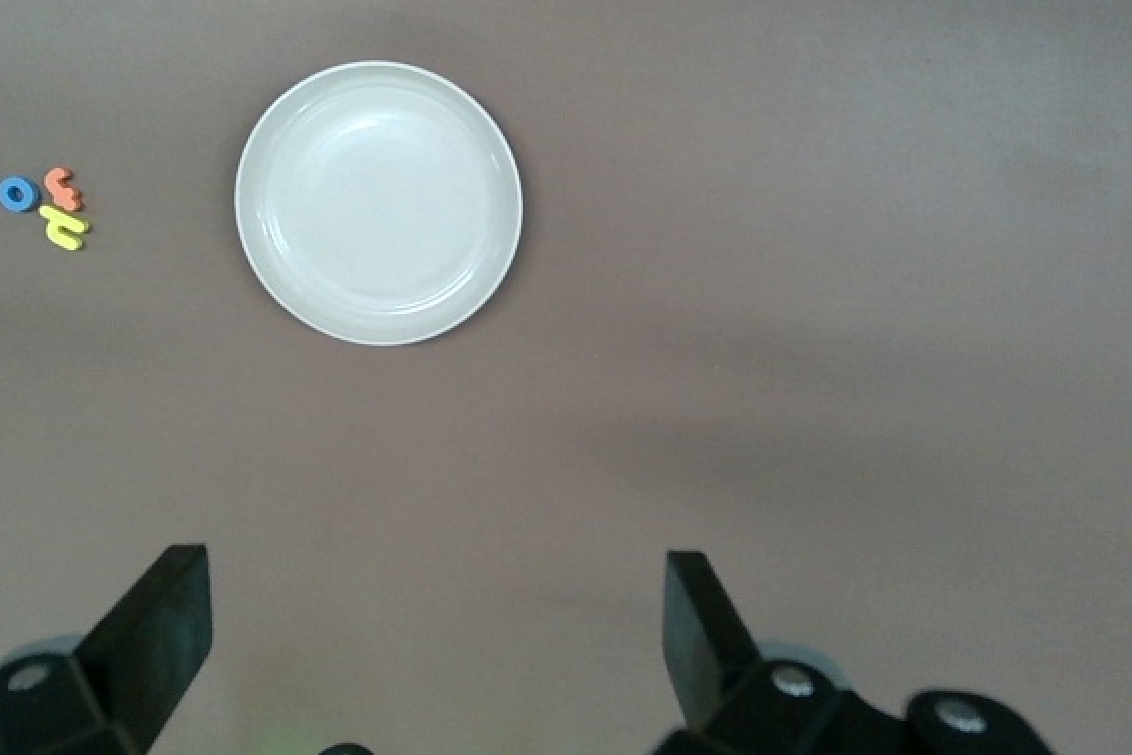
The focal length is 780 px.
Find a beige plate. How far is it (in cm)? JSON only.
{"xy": [377, 201], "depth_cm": 55.7}
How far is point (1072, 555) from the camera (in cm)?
62.1
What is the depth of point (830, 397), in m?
0.594
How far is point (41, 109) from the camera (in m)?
0.547
